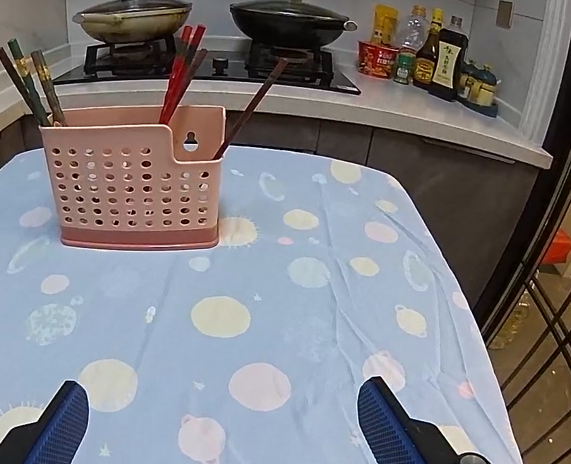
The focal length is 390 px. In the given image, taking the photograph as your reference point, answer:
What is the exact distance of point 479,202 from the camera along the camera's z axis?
0.968 m

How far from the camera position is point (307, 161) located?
612 millimetres

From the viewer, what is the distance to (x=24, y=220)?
0.424m

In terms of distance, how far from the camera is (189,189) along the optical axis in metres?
0.390

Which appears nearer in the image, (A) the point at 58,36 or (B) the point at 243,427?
(B) the point at 243,427

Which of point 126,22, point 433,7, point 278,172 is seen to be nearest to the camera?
point 278,172

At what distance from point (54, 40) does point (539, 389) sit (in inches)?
83.62

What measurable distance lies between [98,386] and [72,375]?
26mm

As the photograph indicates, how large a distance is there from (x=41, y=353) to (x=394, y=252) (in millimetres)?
409

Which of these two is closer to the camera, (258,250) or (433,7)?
(258,250)

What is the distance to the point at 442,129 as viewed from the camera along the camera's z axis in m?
0.837

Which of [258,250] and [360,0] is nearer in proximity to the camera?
[258,250]

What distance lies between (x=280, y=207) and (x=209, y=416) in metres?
0.316

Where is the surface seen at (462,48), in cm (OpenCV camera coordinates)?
(53.9, -55.4, 99.3)

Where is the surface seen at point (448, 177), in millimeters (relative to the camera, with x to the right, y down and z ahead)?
(409, -145, 918)

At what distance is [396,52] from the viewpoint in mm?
1134

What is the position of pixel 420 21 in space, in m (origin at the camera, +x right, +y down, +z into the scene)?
(0.480, -0.723, 1.143)

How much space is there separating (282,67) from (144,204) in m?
0.196

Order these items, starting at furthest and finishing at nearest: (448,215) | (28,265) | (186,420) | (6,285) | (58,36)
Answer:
(58,36) > (448,215) > (28,265) > (6,285) > (186,420)

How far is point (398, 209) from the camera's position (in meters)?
0.576

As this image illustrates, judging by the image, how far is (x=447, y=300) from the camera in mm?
420

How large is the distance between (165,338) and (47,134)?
232 mm

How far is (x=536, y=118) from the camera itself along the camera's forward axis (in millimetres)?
913
